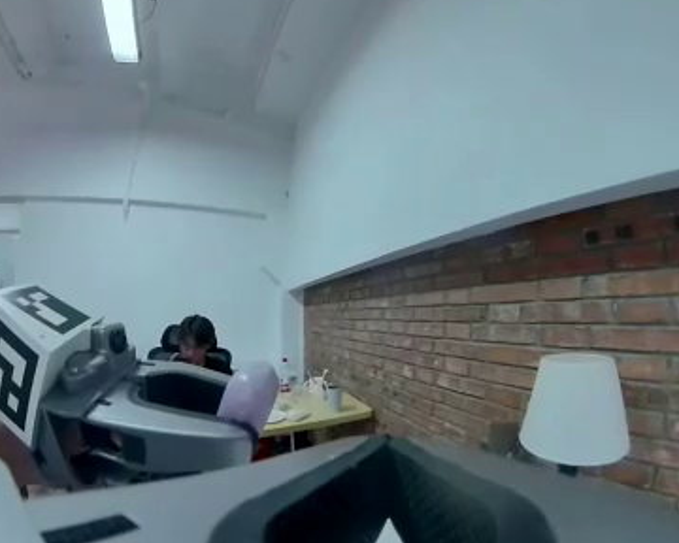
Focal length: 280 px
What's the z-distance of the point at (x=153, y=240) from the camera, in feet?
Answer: 6.7 ft
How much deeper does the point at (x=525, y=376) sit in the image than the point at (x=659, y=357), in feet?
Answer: 0.9 ft
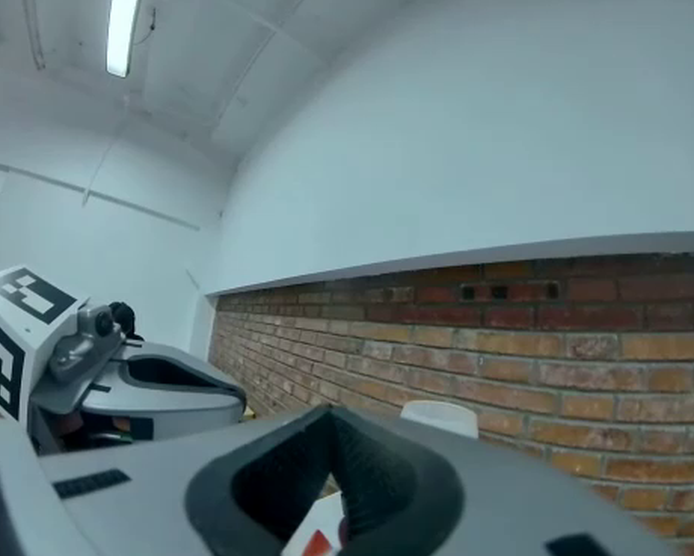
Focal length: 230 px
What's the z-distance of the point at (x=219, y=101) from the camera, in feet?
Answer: 5.5 ft
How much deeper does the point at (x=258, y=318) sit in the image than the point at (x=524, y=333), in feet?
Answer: 2.8 ft
